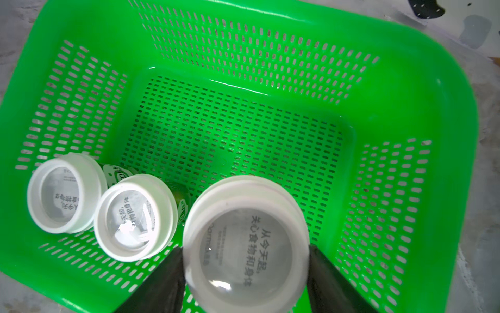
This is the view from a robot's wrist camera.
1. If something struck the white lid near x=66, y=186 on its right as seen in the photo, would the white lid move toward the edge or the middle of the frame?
the edge
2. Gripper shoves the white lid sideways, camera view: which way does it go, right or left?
left
